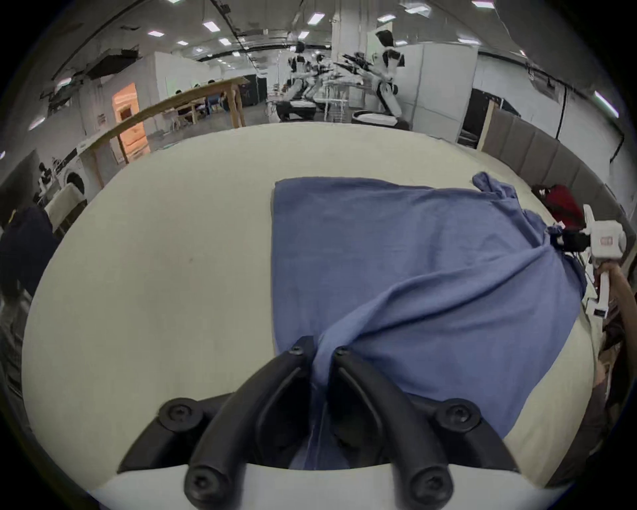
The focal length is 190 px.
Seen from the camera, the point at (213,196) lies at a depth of 24 centimetres.
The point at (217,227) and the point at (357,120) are 241 centimetres apart.
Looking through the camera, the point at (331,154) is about 36 centimetres away.
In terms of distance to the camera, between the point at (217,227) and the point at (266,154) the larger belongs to the point at (266,154).
